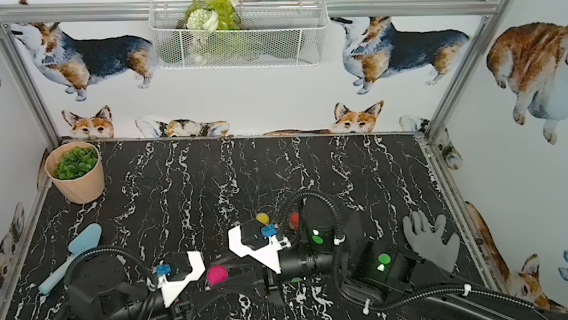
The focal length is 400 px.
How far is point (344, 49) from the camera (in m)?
1.073
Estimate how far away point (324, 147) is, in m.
1.224
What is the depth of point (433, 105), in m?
1.201
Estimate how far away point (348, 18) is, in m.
1.001
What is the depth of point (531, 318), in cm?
44.5
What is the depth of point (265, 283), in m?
0.559
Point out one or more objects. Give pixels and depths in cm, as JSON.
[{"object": "green fern plant", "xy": [216, 10], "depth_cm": 83.9}, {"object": "beige pot with green plant", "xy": [73, 168], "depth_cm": 101.7}]
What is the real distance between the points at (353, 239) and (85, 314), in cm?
36.1
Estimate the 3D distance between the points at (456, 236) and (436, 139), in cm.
38.4
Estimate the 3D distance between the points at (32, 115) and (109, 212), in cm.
37.3
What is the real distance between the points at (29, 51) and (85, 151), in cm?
29.7
